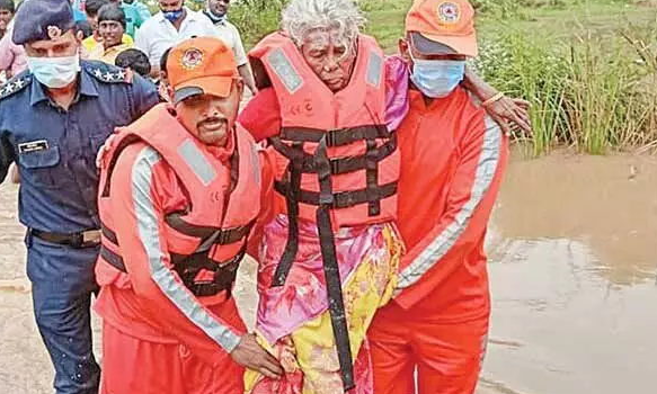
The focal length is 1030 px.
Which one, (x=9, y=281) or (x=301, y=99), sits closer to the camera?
(x=301, y=99)

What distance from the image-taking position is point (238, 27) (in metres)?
15.6

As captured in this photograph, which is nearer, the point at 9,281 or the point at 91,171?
the point at 91,171

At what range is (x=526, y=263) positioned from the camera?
230 inches

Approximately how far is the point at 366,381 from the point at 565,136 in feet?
15.8

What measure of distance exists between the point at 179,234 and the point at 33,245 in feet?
3.05

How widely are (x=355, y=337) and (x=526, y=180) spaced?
4.42 metres

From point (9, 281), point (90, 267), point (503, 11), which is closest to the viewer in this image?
point (90, 267)

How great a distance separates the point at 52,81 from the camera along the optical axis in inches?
134

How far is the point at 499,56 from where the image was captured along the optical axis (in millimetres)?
8458

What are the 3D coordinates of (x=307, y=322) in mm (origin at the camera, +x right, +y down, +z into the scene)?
(-64, 373, 3063)

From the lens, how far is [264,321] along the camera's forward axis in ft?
10.2

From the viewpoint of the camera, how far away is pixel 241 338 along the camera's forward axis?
2979 millimetres

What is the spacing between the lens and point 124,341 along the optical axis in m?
3.09

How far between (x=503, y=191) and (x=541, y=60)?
1171 mm

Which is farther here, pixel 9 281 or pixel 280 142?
pixel 9 281

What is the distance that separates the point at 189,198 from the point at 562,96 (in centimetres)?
517

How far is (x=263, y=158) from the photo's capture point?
10.0 ft

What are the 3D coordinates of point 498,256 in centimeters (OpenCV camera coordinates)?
(97, 34, 601)

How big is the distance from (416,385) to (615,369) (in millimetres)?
1334

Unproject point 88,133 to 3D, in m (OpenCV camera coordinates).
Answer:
(-0.82, -0.22, 3.49)

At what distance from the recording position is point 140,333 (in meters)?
3.07

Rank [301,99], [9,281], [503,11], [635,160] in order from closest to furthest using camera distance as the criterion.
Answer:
[301,99] < [9,281] < [635,160] < [503,11]
